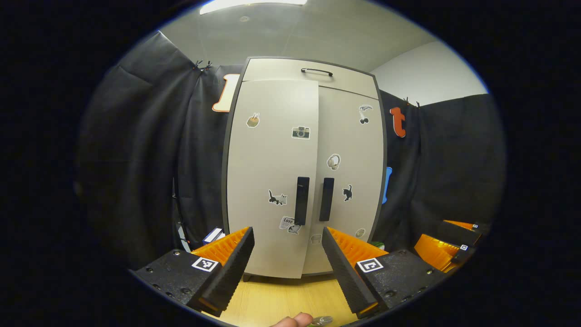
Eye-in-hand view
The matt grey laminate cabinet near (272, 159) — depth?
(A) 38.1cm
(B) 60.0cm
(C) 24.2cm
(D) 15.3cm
A
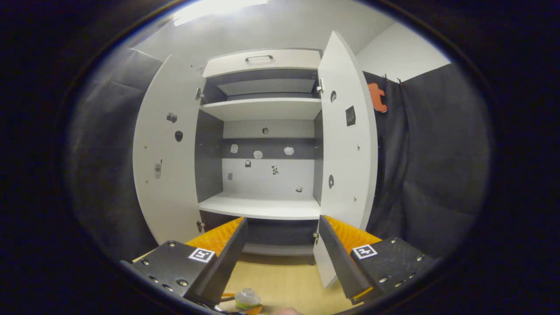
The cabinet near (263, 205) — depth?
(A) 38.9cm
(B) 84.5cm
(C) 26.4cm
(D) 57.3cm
D
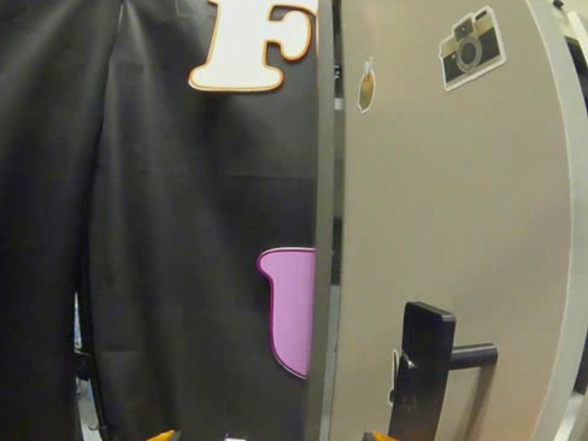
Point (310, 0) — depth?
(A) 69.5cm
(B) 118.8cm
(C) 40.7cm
A
